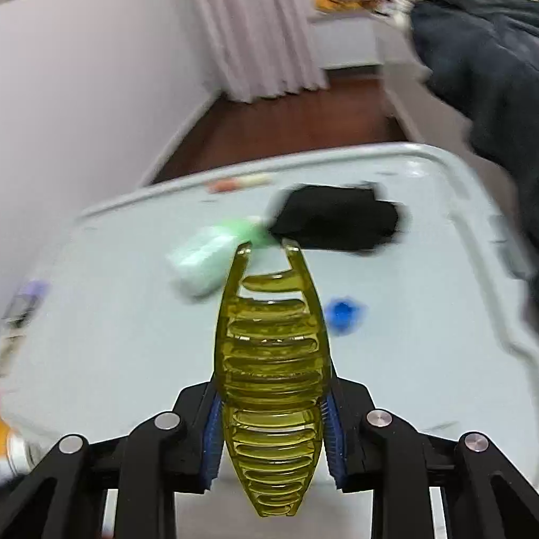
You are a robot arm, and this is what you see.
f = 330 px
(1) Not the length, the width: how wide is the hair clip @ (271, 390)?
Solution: Close to 34 millimeters.
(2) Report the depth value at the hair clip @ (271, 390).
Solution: About 87 millimeters from the camera.
